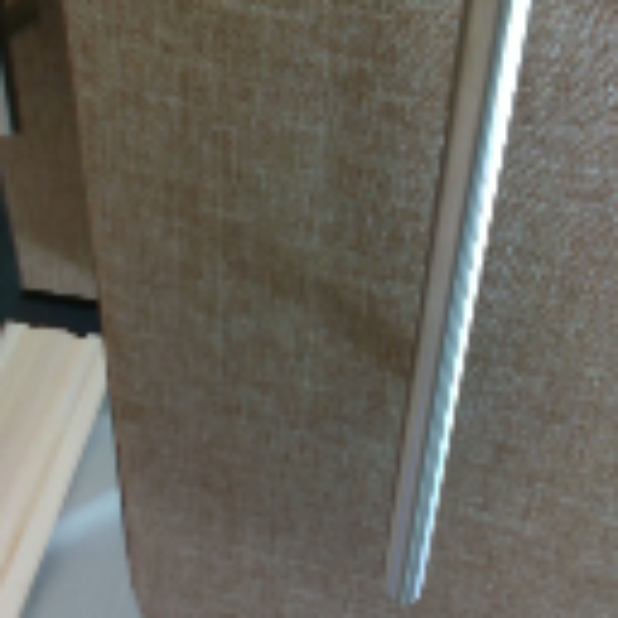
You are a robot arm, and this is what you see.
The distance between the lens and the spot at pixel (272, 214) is 17.0 cm.
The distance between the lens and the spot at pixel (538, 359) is 17.0 cm.
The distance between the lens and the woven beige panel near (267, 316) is 18.5 cm.
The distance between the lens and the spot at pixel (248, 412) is 20.4 cm.
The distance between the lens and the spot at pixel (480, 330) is 17.0 cm.
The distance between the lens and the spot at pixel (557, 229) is 15.4 cm.
